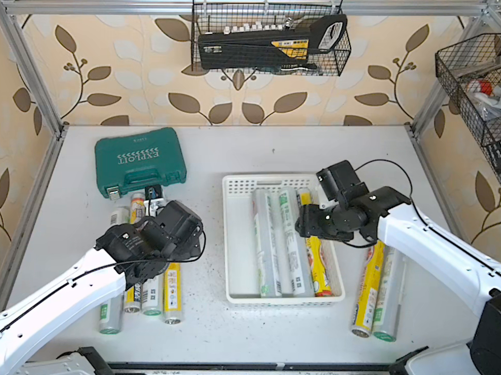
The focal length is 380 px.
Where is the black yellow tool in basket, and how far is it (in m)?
(293, 45), 0.829 m
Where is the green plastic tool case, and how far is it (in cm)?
(117, 158), 108.4 cm
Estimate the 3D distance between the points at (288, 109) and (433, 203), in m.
0.495
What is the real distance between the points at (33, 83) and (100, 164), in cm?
32.2
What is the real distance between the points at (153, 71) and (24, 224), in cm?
56.5
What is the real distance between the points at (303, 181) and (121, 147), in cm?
53.4
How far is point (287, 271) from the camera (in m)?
0.909
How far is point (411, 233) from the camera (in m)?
0.545
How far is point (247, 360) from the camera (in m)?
0.799
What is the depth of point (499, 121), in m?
0.712
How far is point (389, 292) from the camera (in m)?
0.842
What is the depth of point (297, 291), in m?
0.851
